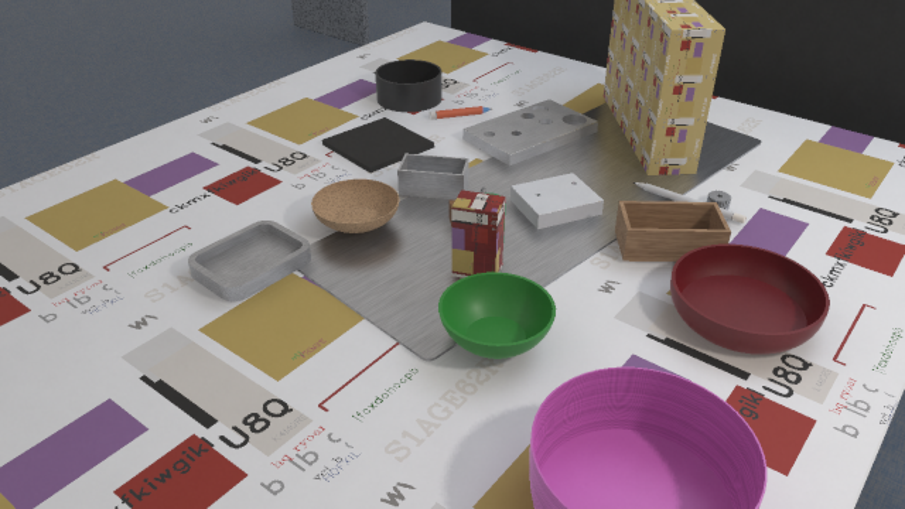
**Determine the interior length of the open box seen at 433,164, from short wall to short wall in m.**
0.07 m

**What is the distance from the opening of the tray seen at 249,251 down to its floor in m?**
0.01 m

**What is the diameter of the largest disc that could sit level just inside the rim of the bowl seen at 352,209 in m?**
0.09 m

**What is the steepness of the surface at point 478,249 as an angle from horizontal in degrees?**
90°

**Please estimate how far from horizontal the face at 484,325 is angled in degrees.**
1°

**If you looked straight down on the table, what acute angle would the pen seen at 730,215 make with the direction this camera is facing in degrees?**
52°

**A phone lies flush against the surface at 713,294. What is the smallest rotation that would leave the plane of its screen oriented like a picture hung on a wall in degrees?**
90°

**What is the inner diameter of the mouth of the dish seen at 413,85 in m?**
0.09 m

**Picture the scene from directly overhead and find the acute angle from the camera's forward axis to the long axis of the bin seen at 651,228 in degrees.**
88°

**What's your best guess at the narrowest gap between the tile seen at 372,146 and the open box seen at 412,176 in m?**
0.04 m

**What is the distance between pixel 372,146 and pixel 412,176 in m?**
0.13 m

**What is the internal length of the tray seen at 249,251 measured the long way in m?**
0.09 m

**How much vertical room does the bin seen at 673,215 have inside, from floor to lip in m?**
0.03 m

